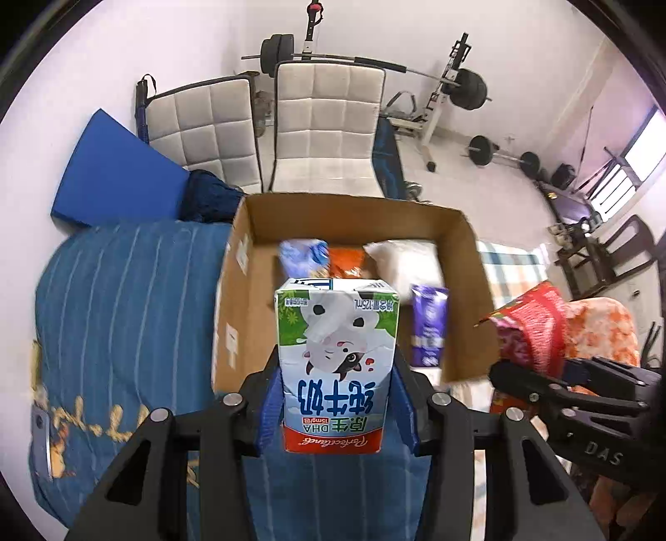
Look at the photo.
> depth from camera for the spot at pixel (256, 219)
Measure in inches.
15.8 inches.
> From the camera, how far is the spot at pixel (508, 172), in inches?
80.7 inches.
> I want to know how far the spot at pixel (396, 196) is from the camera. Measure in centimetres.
143.0 centimetres.
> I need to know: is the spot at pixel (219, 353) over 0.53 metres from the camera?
No.
